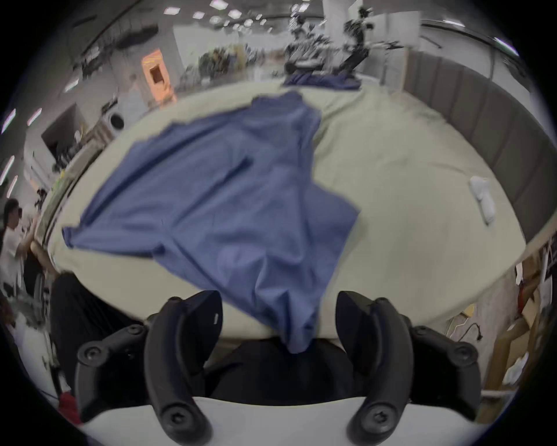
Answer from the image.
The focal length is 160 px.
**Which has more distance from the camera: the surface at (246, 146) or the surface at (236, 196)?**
the surface at (246, 146)

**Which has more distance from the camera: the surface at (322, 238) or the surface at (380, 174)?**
the surface at (380, 174)

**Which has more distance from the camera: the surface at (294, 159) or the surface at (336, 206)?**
the surface at (294, 159)

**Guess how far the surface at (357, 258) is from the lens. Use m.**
about 0.147 m

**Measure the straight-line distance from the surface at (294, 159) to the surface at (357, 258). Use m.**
about 0.146 m

